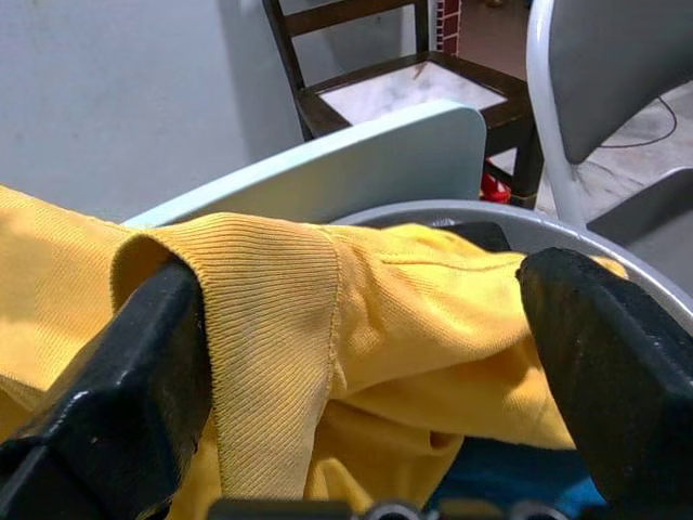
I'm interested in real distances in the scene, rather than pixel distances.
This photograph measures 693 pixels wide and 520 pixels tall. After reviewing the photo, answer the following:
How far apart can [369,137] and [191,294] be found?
317mm

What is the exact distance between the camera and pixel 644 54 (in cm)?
43.9

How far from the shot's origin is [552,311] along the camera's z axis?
8.9 cm

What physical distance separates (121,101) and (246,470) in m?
1.06

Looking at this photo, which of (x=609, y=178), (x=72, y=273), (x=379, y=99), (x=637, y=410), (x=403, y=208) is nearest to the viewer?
(x=637, y=410)

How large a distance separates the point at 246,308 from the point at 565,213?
417mm

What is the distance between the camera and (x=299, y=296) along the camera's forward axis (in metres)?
0.09

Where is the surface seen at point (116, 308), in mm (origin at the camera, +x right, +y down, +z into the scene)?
(-45, 11, 84)

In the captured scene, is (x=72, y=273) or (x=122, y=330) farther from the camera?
(x=72, y=273)

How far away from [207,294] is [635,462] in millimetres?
73

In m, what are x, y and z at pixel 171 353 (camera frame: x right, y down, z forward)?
(-0.026, 0.015, 0.065)

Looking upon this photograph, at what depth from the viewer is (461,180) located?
0.45m

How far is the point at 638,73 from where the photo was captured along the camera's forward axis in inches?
17.34

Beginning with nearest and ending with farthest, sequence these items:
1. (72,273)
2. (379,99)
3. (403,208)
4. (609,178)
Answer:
(72,273)
(403,208)
(379,99)
(609,178)

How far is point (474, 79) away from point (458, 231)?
0.66 metres

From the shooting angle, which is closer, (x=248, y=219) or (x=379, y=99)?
(x=248, y=219)

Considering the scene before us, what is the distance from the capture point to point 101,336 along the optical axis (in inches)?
2.55

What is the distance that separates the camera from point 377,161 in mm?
382

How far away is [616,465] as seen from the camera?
70mm

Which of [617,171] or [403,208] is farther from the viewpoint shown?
[617,171]

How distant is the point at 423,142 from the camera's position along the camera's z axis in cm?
39.7

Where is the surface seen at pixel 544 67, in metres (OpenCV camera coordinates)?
(0.180, -0.168, 0.391)
